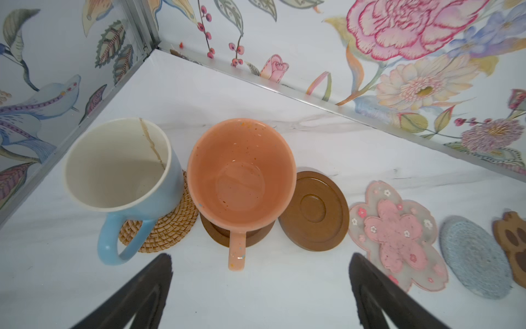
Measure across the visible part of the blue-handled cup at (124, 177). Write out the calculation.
Actual size ~ 11.4 cm
Endpoints: (100, 125), (150, 233)
Apparent size = sqrt((150 - 100)**2 + (233 - 125)**2) = 119 px
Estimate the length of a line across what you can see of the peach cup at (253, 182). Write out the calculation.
Actual size ~ 11.0 cm
Endpoints: (200, 212), (294, 161)
Apparent size = sqrt((294 - 200)**2 + (212 - 161)**2) = 107 px
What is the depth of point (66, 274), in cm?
20.7
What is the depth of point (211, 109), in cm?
32.9
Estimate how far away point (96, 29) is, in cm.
31.0
